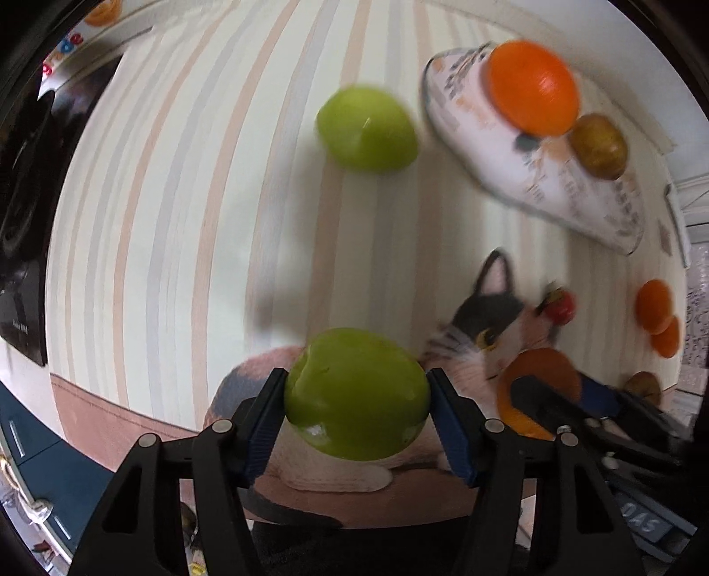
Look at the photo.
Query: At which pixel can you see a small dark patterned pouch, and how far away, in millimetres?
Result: No small dark patterned pouch in this image.
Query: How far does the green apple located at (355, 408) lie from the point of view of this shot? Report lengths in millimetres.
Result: 86
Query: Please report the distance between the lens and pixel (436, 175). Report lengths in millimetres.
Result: 162
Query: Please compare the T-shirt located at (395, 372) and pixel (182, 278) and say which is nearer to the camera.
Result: Not in this picture.
